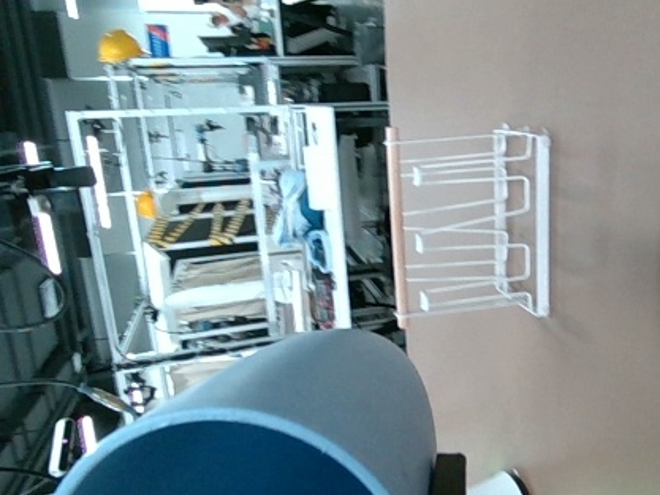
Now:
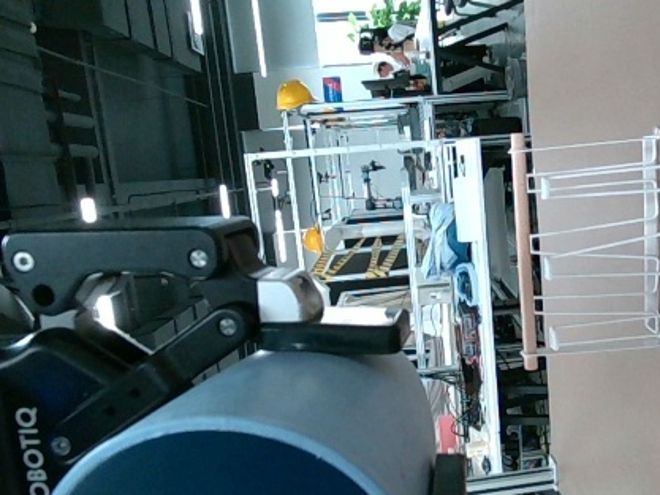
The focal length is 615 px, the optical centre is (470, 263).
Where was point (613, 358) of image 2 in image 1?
[468, 316]
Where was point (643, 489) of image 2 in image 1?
[494, 424]
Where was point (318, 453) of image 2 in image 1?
moved
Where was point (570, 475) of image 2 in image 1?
hidden
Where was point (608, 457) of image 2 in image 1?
[464, 402]
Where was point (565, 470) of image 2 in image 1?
hidden
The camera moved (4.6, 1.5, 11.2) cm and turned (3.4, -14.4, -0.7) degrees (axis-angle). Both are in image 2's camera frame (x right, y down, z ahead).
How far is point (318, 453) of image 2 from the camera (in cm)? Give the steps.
In image 1: it moved, so can't triangulate
Depth: about 11.4 cm
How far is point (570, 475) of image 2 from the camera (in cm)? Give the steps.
In image 1: hidden, so can't triangulate
Depth: about 130.6 cm
